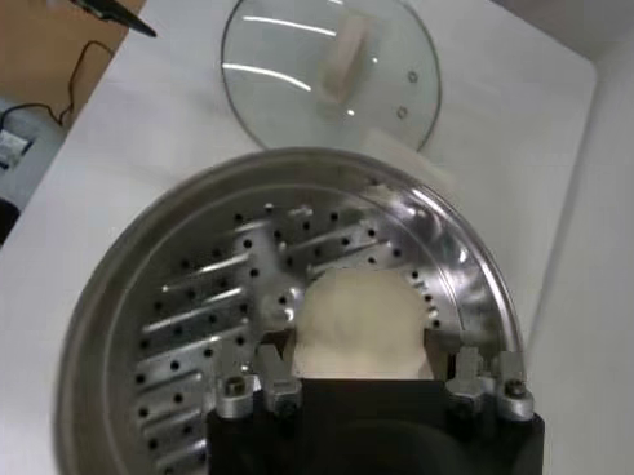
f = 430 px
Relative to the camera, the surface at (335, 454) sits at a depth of 12 cm.
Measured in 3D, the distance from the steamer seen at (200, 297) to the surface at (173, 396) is 7 cm.
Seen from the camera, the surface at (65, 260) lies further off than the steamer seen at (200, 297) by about 13 cm.
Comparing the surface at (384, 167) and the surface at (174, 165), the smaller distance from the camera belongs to the surface at (384, 167).
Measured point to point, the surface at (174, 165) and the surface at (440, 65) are 37 cm apart.
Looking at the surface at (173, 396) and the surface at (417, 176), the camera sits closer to the surface at (173, 396).
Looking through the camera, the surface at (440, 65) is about 57 cm away.
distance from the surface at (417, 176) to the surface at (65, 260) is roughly 41 cm
